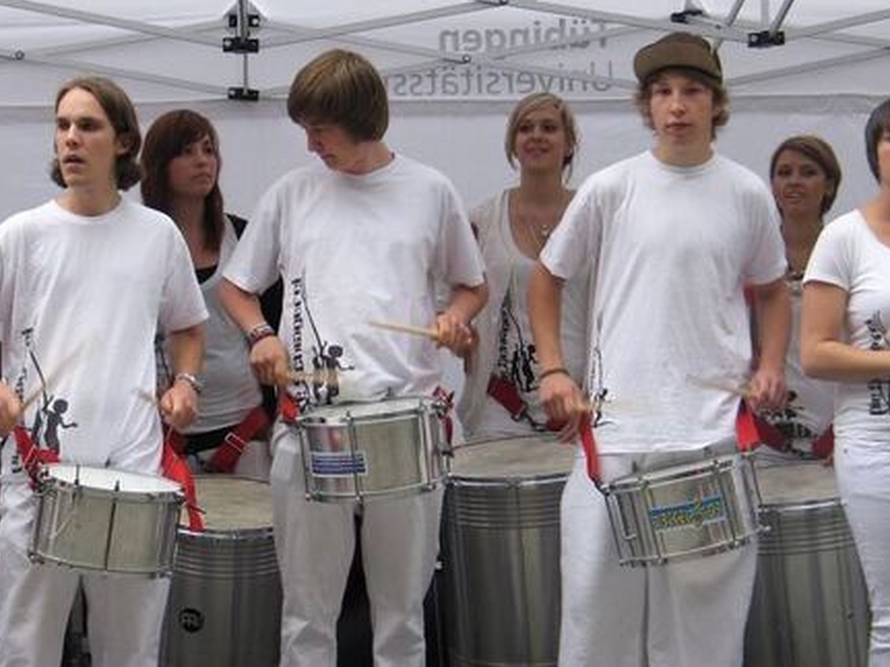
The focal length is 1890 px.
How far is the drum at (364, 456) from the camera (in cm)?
412.9
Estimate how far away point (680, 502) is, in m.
4.00
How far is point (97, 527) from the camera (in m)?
3.86
